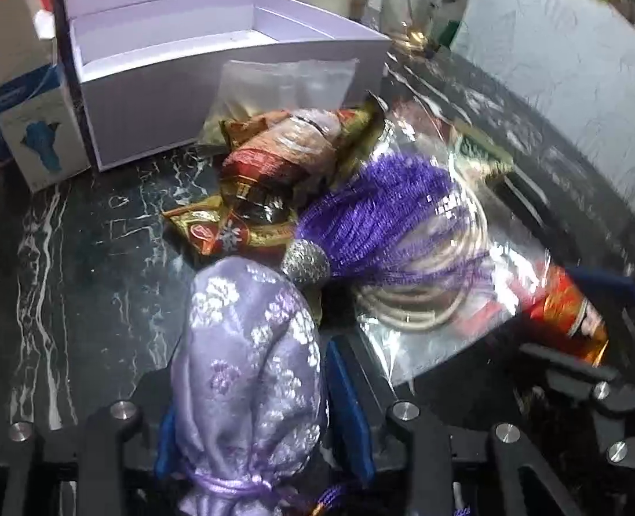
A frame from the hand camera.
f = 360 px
**Is point 437,53 further back in the scene than point 394,349? Return a boolean.**
true

**Out of point 278,48 and point 213,239, which one is the farther away?**
point 278,48

**When you look at this picture and think about how far things are from the camera, which would you say is nearer, point 31,440 or point 49,340?**
point 31,440

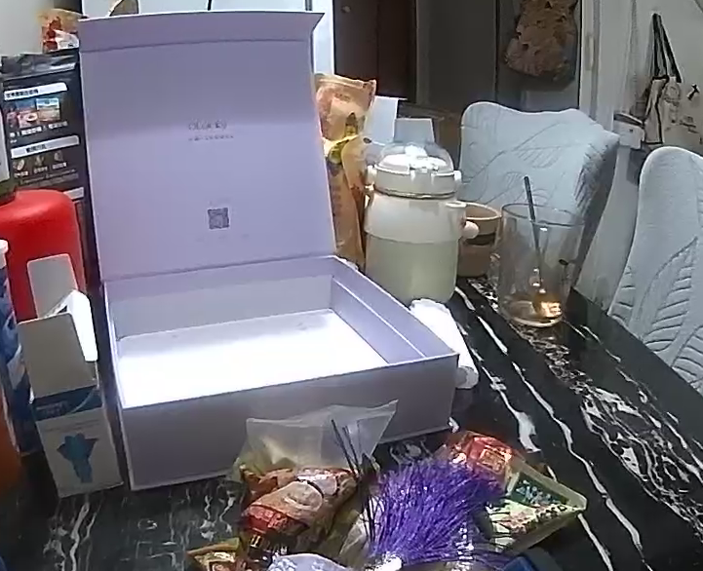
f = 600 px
**Is point 645,171 further back in the scene than point 89,479? Return a boolean.**
true

**Out of point 30,83 and point 454,544, which one is the farther away?**
point 30,83

**When you look at this picture and think about how far things are from the camera, which would you say is nearer, point 418,386 or point 55,156?**
point 418,386

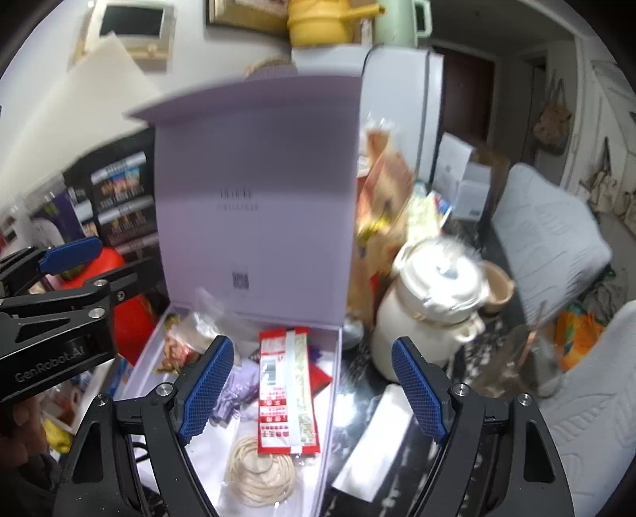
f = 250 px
**Is point 167,304 further back in the scene than point 421,441? Return a boolean.**
true

**Out of point 164,177 and point 166,453, which one is the farther away?**
point 164,177

**When you look at this picture and think about how far things are from the camera, which would you say is nearer, point 231,418 or point 331,135?**
point 331,135

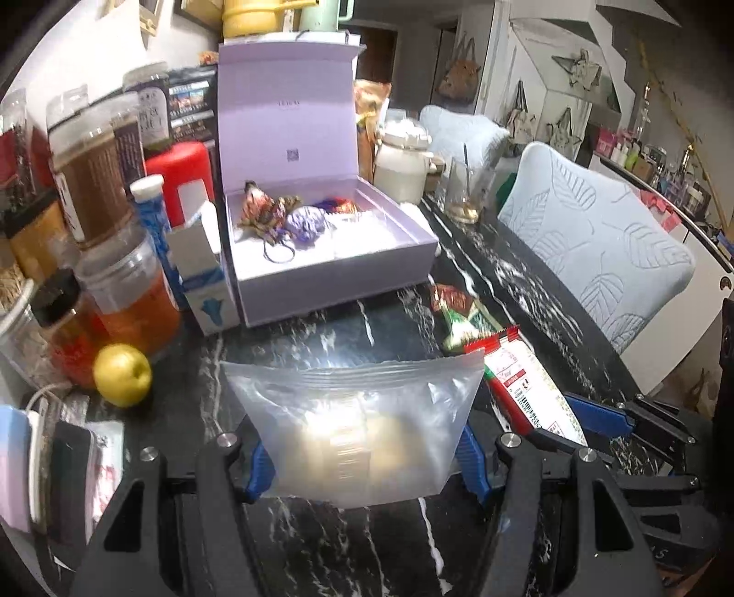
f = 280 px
**Is point 298,282 further back in the scene than point 517,236? Return a boolean.**
false

**Out of point 473,325 and point 481,146, which one is the farther away?**
point 481,146

**When you look at this picture and think about how far things are from the camera, which would you say is nearer, point 204,347 or point 308,487?**
point 308,487

